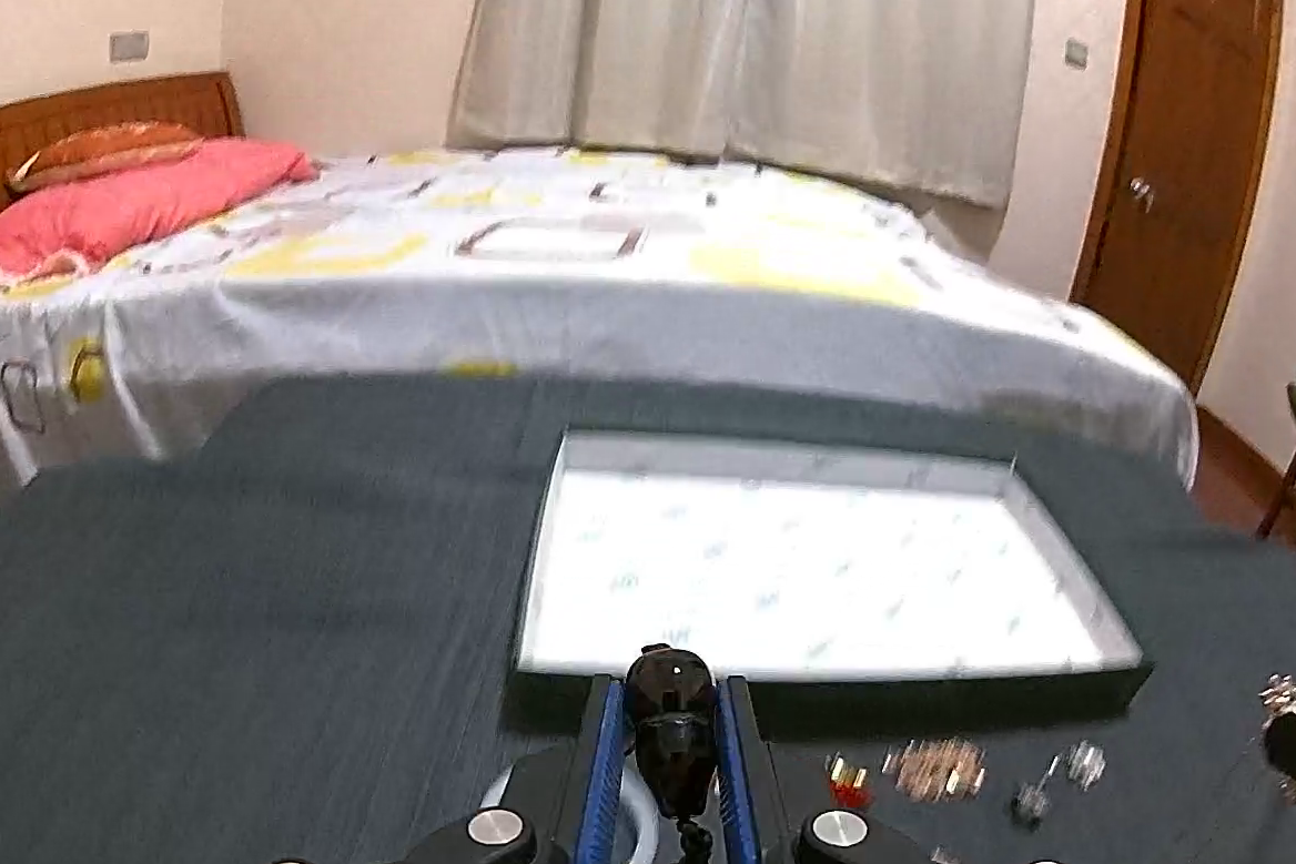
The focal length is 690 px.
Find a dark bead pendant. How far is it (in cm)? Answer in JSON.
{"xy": [670, 740], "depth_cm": 11.4}
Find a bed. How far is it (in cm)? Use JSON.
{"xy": [505, 281], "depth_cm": 62.5}
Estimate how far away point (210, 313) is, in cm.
61.1
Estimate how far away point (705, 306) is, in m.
0.630
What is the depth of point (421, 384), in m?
0.601
